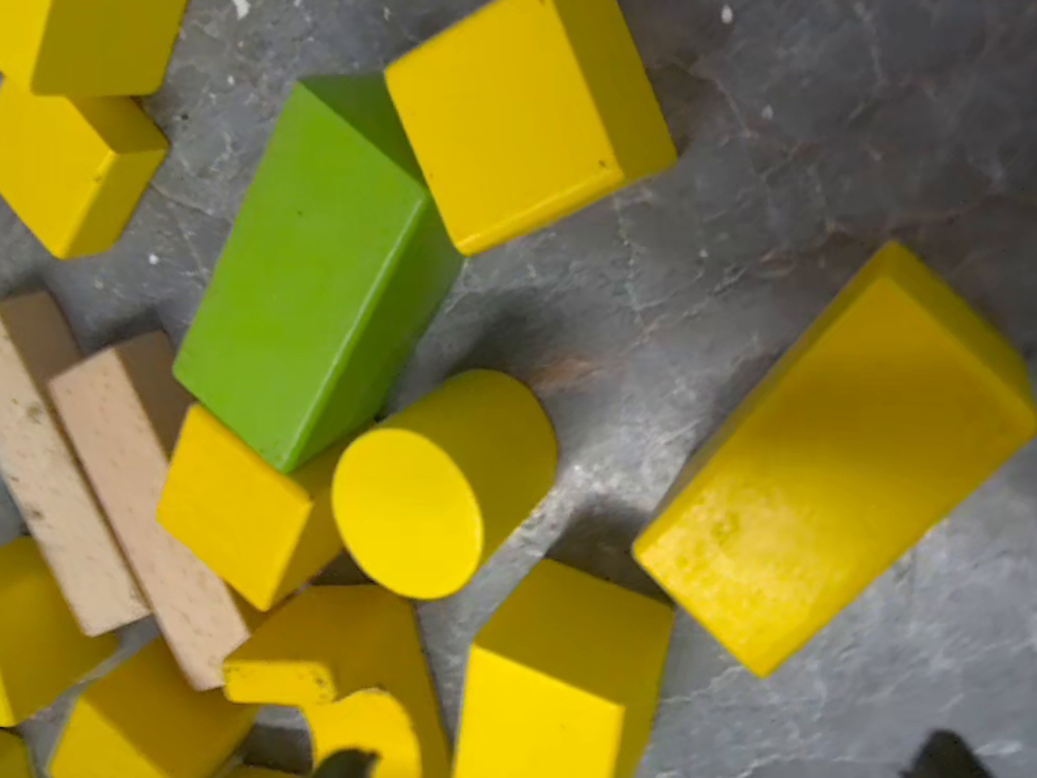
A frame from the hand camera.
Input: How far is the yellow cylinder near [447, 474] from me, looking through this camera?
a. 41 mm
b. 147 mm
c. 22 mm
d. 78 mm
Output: b.
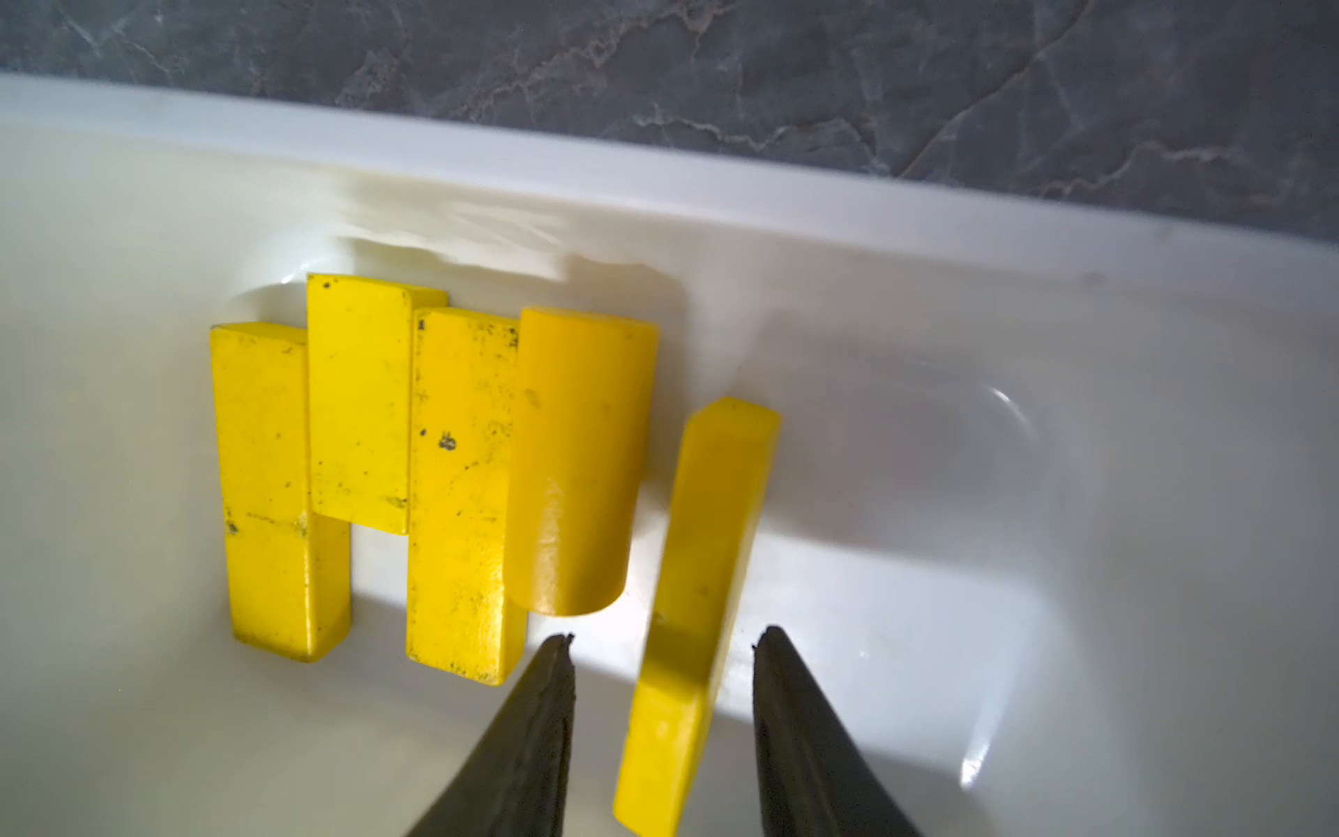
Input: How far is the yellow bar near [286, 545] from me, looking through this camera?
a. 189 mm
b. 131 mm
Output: b.
